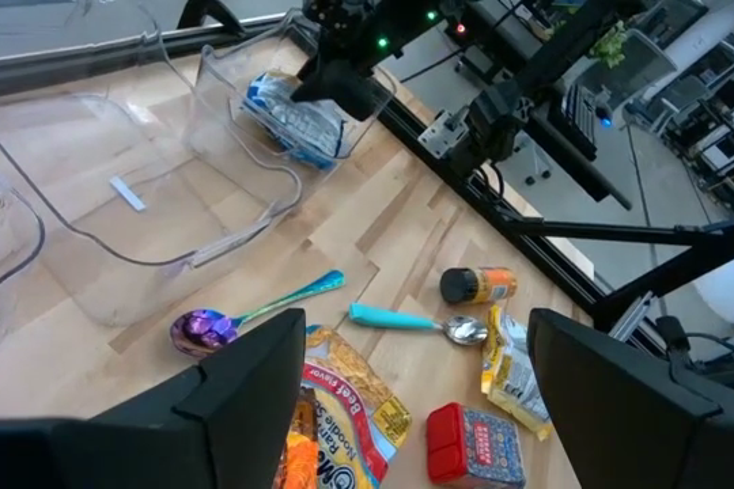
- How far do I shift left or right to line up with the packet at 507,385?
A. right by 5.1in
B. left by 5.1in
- A.
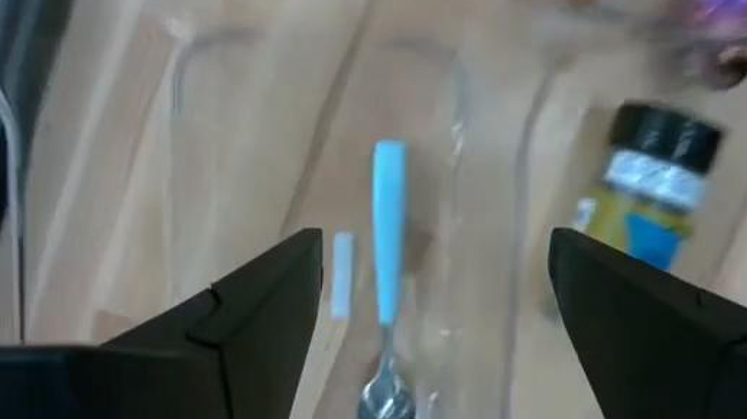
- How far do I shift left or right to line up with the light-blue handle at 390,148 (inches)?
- left by 0.5in
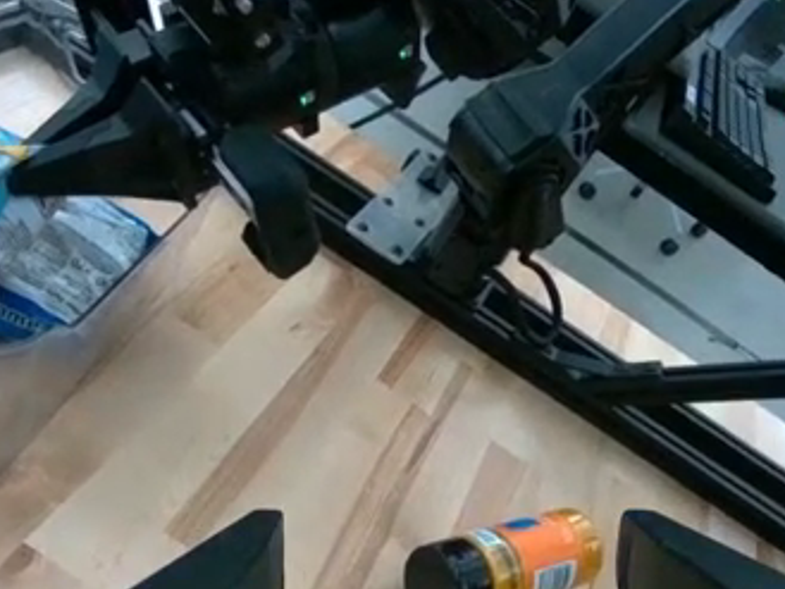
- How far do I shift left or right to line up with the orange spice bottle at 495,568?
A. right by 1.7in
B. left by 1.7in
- A.
